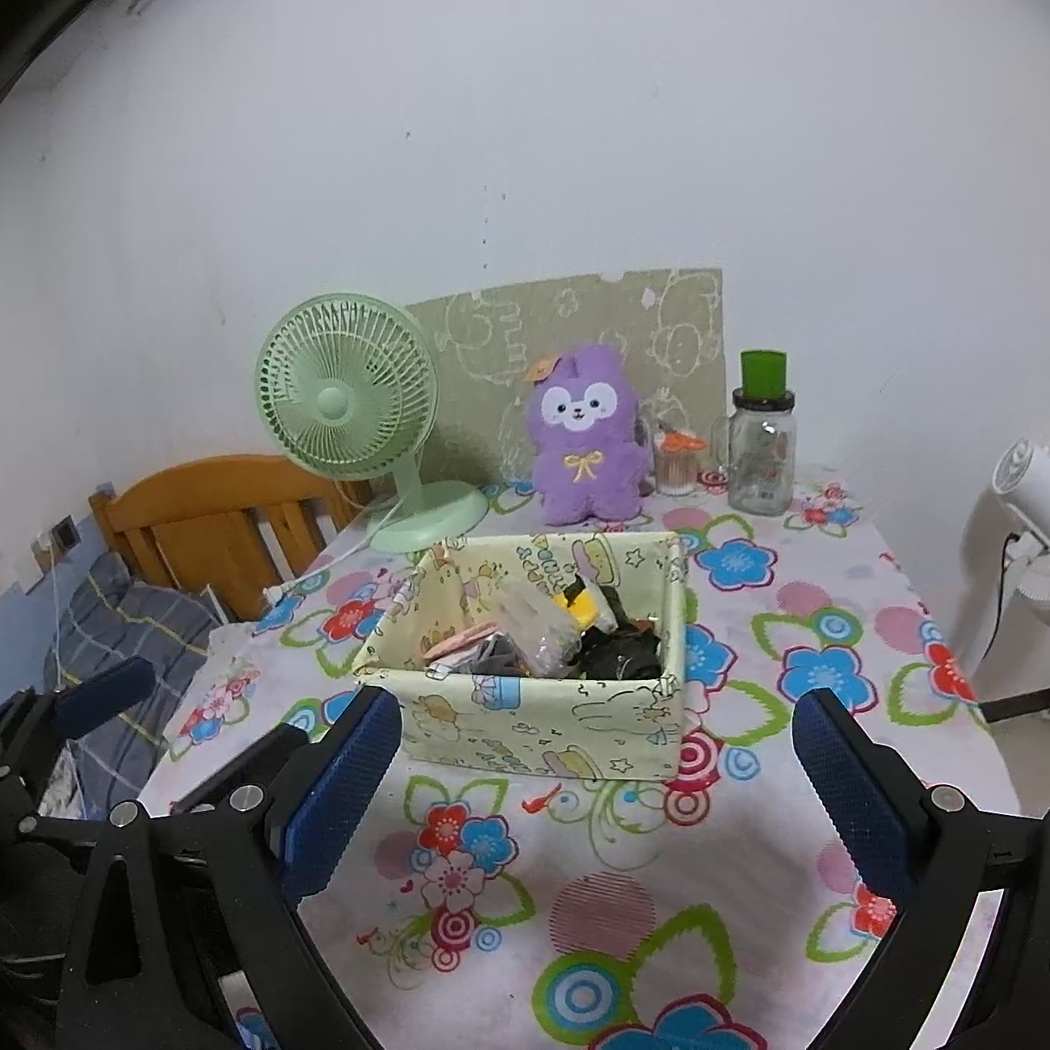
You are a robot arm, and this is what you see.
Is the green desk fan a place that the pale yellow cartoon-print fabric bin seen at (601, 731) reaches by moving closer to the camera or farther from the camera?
farther
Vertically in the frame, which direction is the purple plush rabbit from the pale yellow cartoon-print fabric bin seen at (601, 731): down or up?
up
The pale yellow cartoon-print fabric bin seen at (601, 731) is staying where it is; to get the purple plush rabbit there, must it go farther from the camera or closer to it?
closer
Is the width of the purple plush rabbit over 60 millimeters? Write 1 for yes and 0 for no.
1
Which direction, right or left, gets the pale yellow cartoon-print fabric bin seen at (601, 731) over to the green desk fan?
left
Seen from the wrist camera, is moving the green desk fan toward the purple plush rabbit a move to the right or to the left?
right
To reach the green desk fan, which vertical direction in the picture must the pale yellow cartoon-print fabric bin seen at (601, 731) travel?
up
